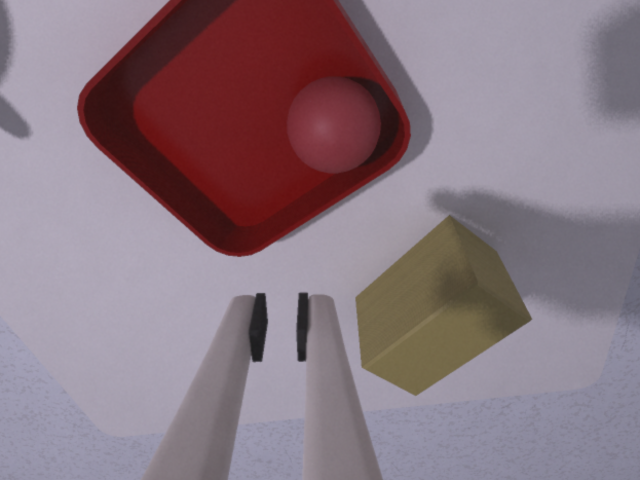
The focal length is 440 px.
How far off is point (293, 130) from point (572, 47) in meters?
0.136

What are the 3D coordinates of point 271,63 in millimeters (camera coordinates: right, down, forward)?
(-23, -83, 207)

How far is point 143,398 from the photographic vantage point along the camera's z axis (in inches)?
14.47

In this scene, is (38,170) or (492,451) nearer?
(38,170)

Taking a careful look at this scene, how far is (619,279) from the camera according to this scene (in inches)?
11.37

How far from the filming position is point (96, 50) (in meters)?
0.207

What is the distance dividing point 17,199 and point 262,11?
0.178 meters

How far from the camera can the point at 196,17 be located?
0.642 feet

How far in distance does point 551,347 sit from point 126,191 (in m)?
0.312

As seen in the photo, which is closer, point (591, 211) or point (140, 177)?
point (140, 177)

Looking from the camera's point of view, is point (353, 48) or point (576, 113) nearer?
point (353, 48)

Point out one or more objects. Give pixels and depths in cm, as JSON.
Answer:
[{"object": "block", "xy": [437, 308], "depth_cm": 22.4}, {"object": "tray", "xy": [233, 112], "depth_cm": 22.1}, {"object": "ball", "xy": [333, 124], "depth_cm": 18.2}]

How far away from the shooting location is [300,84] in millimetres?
213

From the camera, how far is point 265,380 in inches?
13.91

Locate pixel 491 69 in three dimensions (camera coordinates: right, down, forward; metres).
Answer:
(0.082, -0.082, 0.211)

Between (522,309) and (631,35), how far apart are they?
137 mm

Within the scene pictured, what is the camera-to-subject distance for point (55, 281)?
0.291 meters

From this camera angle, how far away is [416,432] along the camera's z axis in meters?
0.397
